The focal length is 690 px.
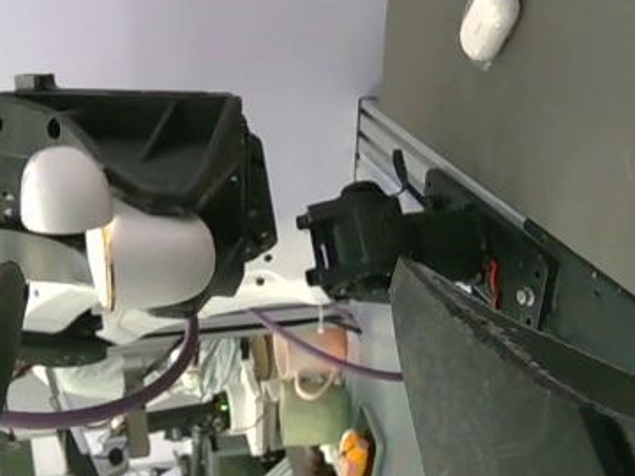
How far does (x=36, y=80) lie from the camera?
25.9 cm

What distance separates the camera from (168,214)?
17.9cm

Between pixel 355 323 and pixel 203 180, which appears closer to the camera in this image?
pixel 203 180

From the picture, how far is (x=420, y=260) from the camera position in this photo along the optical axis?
0.572 m

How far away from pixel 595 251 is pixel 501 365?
41.4 centimetres

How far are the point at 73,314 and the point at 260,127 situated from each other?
405 millimetres

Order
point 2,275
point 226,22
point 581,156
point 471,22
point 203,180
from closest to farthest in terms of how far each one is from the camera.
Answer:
point 2,275 < point 203,180 < point 581,156 < point 471,22 < point 226,22

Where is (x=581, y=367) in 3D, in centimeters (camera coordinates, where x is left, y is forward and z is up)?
(-3.4, 9.7, -1.7)

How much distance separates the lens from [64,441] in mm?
776

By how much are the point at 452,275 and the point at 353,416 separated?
18.13 inches

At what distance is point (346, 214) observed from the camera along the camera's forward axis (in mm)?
551

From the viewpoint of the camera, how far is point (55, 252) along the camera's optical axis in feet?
0.800

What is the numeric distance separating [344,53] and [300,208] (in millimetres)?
207

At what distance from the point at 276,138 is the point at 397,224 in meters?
0.330

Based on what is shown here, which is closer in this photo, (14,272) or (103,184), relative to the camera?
(14,272)

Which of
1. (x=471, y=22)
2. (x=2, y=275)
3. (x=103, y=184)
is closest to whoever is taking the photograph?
(x=2, y=275)

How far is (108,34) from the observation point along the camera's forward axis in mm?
731

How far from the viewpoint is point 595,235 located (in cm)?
47.9

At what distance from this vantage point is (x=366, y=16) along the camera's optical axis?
80.7cm

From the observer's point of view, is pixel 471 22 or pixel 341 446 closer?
pixel 471 22

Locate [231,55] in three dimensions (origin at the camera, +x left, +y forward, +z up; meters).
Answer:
(0.099, 0.784, 0.212)

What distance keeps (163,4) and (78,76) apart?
12.6 cm

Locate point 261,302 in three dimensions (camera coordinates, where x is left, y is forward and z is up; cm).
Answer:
(4.7, 57.4, -5.2)
